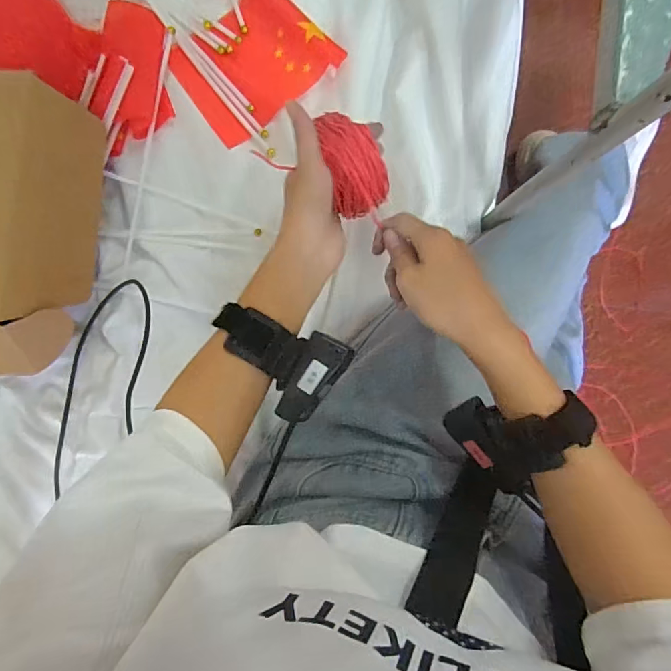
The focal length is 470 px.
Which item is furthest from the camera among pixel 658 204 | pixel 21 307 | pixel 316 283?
pixel 658 204

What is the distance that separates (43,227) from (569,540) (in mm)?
524

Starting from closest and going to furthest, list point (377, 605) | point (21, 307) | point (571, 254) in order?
point (377, 605) → point (21, 307) → point (571, 254)

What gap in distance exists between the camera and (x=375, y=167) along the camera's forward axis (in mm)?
370

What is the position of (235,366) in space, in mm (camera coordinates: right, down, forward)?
(-75, 23, 346)

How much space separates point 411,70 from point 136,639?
20.64 inches

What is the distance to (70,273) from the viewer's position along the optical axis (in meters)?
0.460

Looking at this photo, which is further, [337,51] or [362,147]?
[337,51]

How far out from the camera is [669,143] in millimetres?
1086

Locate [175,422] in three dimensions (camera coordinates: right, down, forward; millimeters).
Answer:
(-108, 58, 309)

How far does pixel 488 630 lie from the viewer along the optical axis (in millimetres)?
306

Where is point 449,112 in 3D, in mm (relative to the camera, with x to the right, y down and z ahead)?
(115, -230, 488)

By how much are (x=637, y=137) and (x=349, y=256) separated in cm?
65.8

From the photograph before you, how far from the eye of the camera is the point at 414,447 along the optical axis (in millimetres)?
403

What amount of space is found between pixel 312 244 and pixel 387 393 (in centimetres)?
15.2

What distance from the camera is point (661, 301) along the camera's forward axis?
119.1 centimetres

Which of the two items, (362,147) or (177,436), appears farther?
(362,147)

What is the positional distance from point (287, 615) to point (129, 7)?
0.618 meters

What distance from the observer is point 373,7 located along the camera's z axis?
0.508 metres

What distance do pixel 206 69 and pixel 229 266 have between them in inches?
8.63

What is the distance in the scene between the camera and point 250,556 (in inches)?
10.69

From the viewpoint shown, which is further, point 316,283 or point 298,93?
point 298,93

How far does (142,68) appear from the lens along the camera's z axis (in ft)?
1.603
